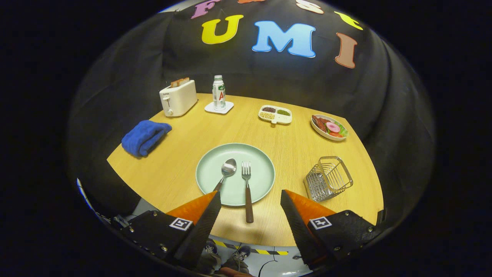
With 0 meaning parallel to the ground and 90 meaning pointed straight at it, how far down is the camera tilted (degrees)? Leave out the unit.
42
